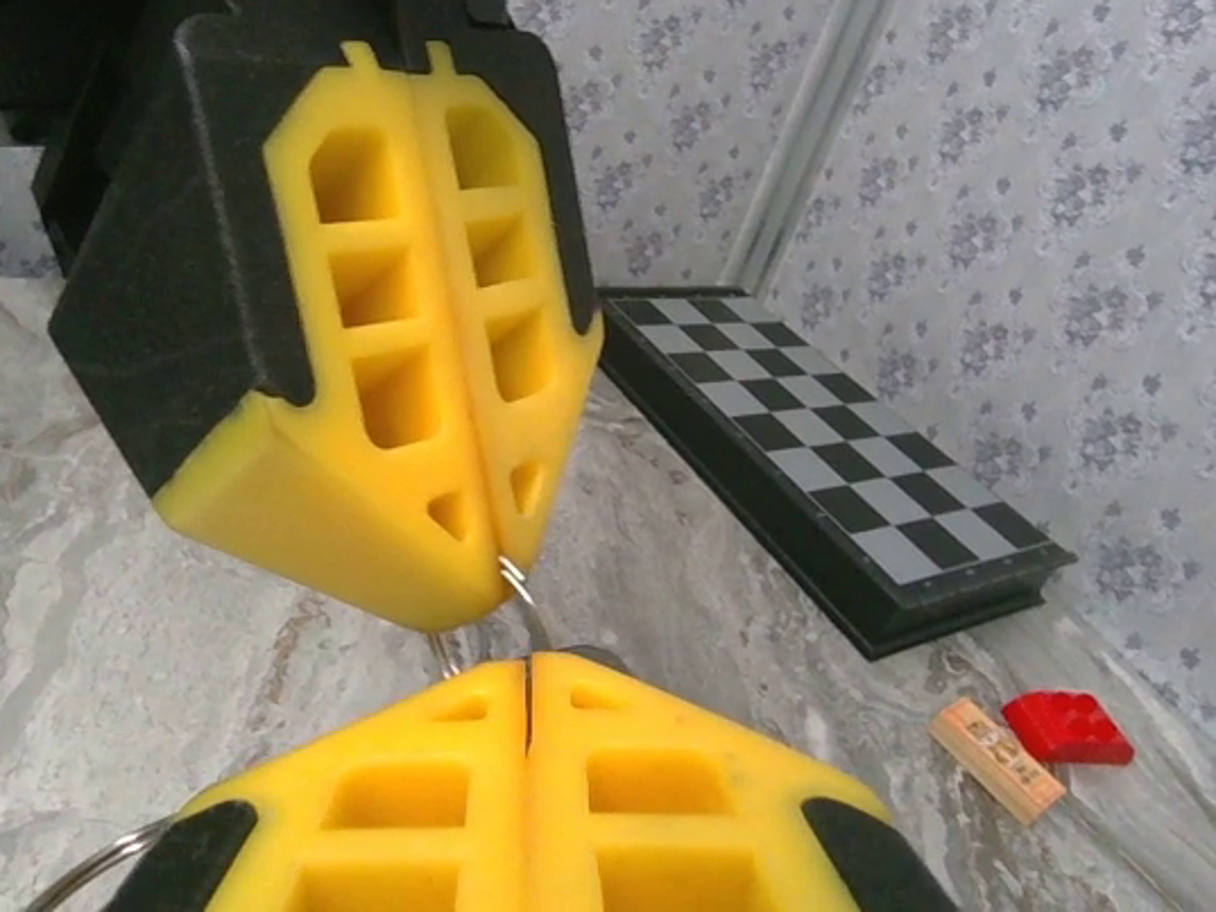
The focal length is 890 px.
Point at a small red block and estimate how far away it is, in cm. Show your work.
Pixel: (1060, 725)
Opposite edges: (1013, 728), (1117, 728)
Size in pixels = 1117 - 1013 = 104 px
Actual size ≈ 5.6 cm
Distance = focal length · actual size / size in pixels = 890 · 5.6 / 104 = 47.9 cm
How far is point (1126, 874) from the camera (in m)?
0.42
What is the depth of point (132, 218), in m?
0.09
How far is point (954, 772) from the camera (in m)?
0.44
